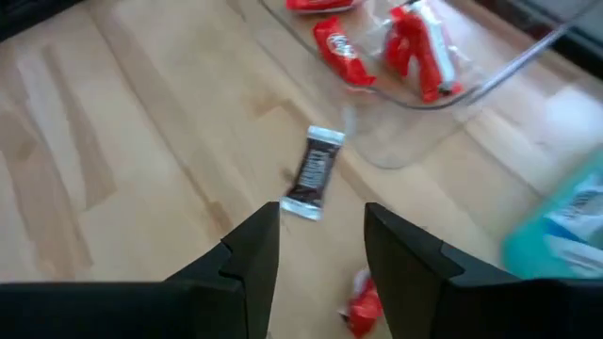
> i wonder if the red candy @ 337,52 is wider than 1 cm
Yep.
